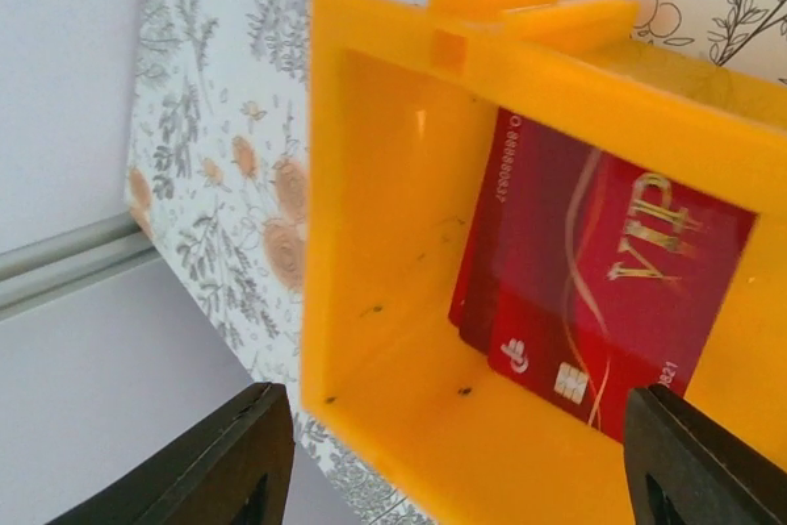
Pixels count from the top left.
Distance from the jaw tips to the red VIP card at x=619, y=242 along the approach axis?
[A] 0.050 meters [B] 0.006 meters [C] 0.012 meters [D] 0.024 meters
A
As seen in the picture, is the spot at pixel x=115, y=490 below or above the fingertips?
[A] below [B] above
A
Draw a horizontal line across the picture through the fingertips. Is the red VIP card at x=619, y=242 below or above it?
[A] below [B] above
B
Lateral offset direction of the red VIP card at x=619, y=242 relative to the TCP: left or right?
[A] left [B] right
B
